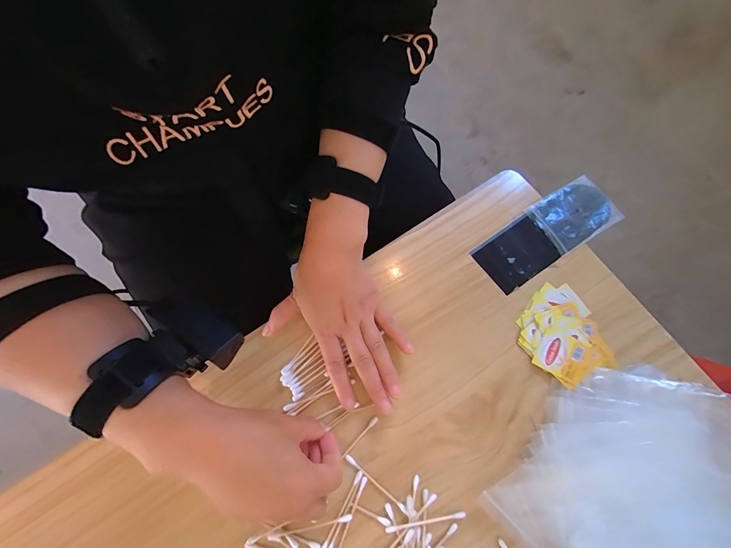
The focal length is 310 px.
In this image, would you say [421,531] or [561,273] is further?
[561,273]

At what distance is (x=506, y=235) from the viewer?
34.3 centimetres

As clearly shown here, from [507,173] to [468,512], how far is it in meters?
0.353

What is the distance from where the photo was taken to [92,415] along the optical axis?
18.5cm

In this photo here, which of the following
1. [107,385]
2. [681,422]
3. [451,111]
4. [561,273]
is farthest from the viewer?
[451,111]

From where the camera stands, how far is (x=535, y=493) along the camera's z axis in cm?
25.5

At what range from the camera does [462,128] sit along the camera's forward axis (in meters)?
1.022

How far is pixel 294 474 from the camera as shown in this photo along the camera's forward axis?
0.686ft

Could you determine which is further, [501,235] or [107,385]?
[501,235]

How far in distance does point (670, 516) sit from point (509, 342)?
0.162 meters

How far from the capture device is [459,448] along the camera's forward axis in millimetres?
285

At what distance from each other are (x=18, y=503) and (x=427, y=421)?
0.378m

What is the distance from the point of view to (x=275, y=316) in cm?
30.2

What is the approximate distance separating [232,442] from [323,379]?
11.5 cm

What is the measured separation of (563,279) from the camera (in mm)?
329

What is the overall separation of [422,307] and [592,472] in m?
0.191

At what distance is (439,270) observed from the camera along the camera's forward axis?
33.2 cm

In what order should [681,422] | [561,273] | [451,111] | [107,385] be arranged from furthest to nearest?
[451,111] > [561,273] > [681,422] > [107,385]

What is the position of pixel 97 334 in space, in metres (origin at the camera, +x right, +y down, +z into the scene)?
(-0.175, 0.039, 0.201)

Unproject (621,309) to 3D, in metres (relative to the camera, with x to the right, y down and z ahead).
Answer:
(0.264, 0.037, 0.317)

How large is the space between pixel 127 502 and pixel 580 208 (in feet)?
1.797

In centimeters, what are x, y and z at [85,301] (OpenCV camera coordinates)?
(-18.5, 1.8, 20.3)

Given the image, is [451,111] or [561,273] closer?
[561,273]
